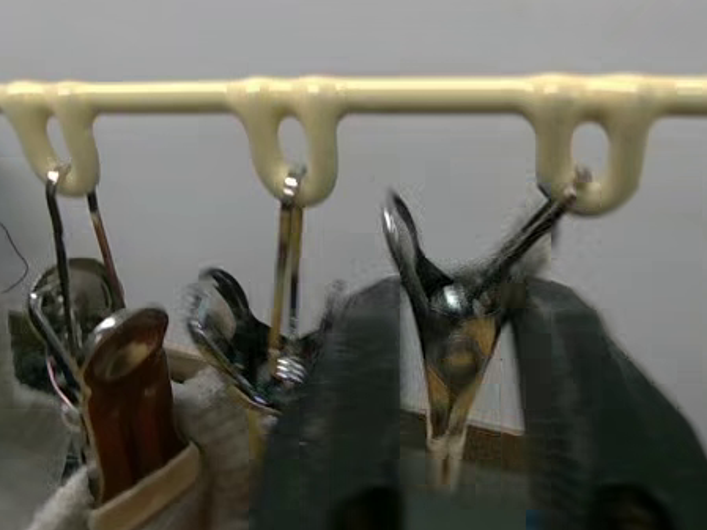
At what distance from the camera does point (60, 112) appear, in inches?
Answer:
About 5.2 in
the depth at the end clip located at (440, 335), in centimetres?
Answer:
About 9.6 cm
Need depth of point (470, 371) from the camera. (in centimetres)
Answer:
About 9.5 cm
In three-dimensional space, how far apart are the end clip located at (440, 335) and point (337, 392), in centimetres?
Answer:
About 2.8 cm
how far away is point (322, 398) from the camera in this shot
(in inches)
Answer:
About 2.8 in
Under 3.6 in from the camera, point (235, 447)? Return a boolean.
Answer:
False
